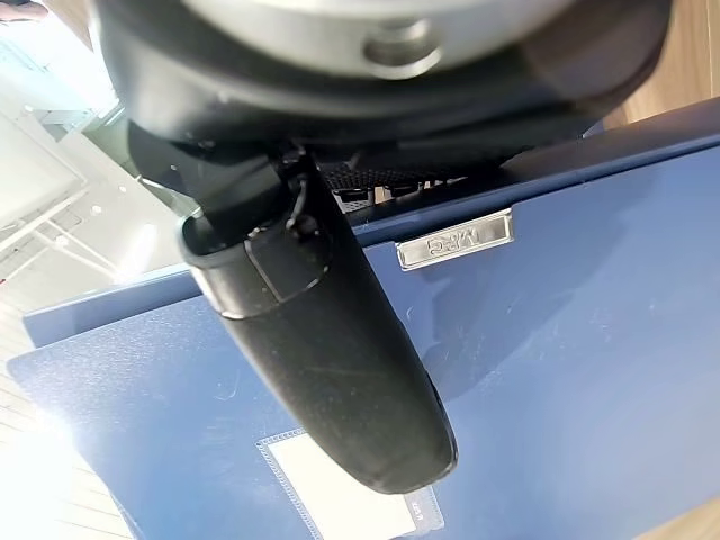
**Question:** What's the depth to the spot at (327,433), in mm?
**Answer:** It's roughly 75 millimetres from the lens.

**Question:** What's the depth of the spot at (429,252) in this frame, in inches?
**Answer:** Estimated at 4.8 inches.

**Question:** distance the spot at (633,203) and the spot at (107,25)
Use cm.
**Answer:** Best guess: 15.5 centimetres.

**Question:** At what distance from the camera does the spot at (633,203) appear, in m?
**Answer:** Around 0.124 metres.

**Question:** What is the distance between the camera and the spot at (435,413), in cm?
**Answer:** Close to 8.3 centimetres.

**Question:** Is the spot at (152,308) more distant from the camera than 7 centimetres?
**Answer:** yes

